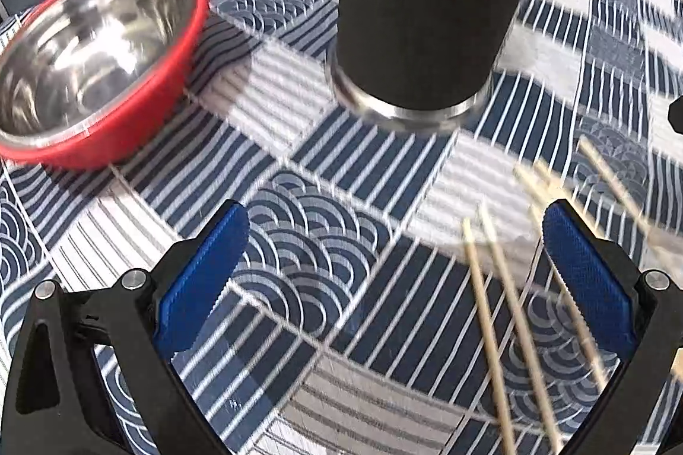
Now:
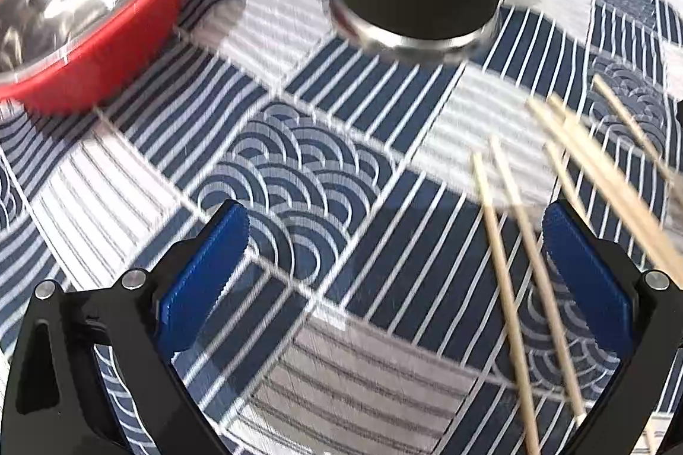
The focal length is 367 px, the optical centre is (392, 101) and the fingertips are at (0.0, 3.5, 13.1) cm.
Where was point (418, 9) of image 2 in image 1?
[414, 81]
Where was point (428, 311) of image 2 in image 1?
[420, 360]
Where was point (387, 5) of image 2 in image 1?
[385, 77]
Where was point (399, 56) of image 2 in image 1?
[395, 126]
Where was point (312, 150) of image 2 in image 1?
[317, 217]
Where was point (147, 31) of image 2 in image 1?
[161, 101]
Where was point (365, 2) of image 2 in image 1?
[364, 74]
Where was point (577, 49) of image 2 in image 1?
[565, 111]
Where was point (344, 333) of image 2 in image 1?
[347, 378]
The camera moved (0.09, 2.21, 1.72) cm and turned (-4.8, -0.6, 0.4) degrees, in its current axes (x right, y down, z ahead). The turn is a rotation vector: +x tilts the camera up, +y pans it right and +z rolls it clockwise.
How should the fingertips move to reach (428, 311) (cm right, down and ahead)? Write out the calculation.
Same point in image 1: (420, 360)
Lens distortion: too large to triangulate
Depth by eye ≈ 12.9 cm
Right of the camera ≈ 1.4 cm
Down from the camera ≈ 8.4 cm
From the fingertips = (right, down, depth) - fingertips = (1.4, 8.4, 12.9) - (0.0, 3.5, 13.1) = (1.4, 4.9, -0.2) cm
Between the fingers? no
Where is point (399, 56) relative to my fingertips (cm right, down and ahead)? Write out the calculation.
Same point in image 1: (395, 126)
Lens distortion: small
Without the rotation = (395, 126) rotated by (4.8, 0.6, -0.4) degrees = (399, 95)
Shift in y = 95 - 56 = 39 px
Pixels from centre = 95 - 101 = -6 px
Depth = (focal length * move down - pixels from centre * move ahead) / shift = (367 * 2.21 - (-6) * 1.72) / 39 = (811.07 - (-10.32)) / 39 = 821.39 / 39 = 21.1 cm
Right of the camera = (x - centre x) * depth / focal length = (399 - 392) * 21.1 / 367 = 0.4 cm
Down from the camera = (y - centre y) * depth / focal length = (56 - 101) * 21.1 / 367 = -2.6 cm
From the fingertips = (right, down, depth) - fingertips = (0.4, -2.6, 21.1) - (0.0, 3.5, 13.1) = (0.4, -6.1, 8.0) cm
Between the fingers? no
